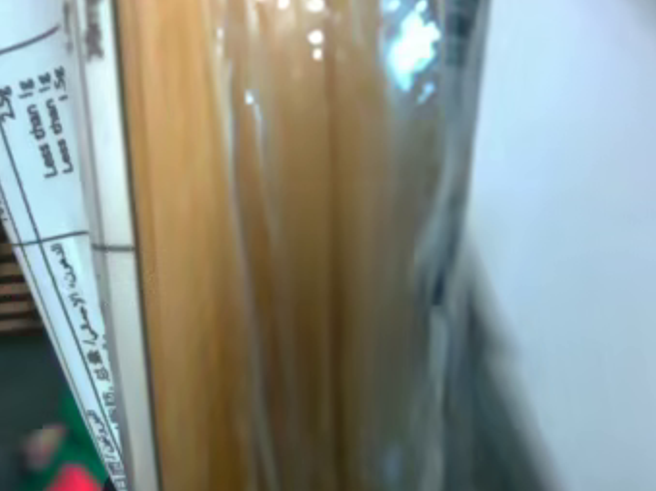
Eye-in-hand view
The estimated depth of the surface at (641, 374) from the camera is 416 mm.
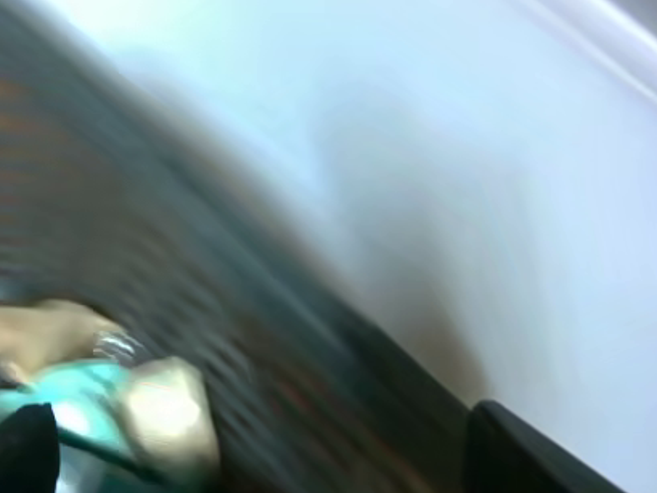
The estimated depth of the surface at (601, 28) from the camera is 306 mm.
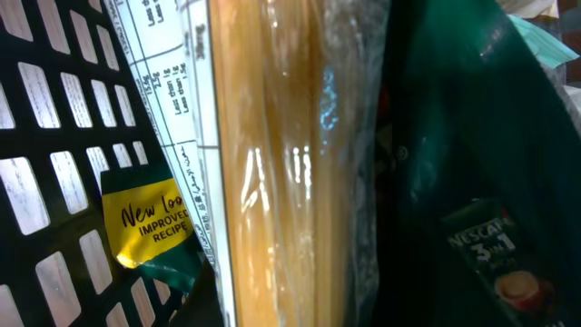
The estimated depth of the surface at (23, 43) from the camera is 115 mm.
